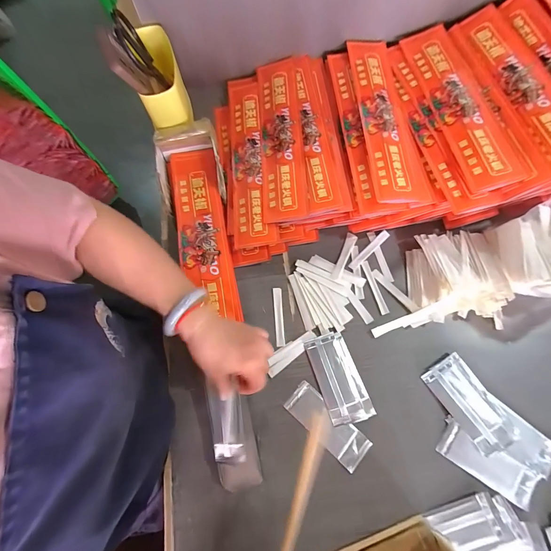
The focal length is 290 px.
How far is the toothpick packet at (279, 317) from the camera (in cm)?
45.6
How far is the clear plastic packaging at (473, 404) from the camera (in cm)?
40.9
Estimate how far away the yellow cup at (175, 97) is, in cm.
48.8
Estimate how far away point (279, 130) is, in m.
0.50
